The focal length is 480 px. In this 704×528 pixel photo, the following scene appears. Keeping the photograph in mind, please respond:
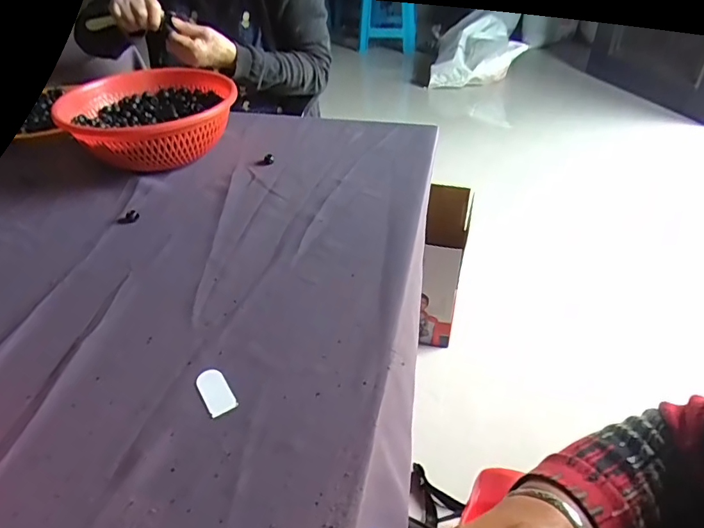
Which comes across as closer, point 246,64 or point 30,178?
point 30,178

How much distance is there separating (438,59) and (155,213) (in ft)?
4.324

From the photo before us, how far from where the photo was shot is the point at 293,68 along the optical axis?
859 millimetres

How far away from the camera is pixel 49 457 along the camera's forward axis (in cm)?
36.8

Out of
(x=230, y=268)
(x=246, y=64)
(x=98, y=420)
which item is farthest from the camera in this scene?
(x=246, y=64)

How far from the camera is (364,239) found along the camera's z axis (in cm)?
57.8

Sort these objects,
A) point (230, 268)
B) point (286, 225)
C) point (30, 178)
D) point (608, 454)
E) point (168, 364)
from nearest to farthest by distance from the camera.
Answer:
point (608, 454) < point (168, 364) < point (230, 268) < point (286, 225) < point (30, 178)

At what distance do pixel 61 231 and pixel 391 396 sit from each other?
1.488ft

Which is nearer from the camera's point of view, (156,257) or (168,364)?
(168,364)

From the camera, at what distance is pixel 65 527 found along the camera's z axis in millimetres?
333

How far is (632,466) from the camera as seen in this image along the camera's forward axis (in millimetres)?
301

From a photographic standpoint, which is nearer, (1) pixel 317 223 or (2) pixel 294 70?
(1) pixel 317 223

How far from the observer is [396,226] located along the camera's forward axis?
23.21 inches

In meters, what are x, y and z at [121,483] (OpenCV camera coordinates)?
(-0.170, 0.162, 0.356)

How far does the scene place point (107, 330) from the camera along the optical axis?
0.470 m

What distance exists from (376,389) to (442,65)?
1.359m

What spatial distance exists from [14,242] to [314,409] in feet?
1.439

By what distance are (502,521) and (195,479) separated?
0.223m

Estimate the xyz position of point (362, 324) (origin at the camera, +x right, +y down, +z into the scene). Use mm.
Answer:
(11, 61, 483)

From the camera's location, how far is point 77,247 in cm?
57.0

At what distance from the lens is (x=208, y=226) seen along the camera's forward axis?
60.0cm

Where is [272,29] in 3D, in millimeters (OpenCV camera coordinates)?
(-138, -409, 842)

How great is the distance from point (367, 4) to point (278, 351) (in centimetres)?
166.7
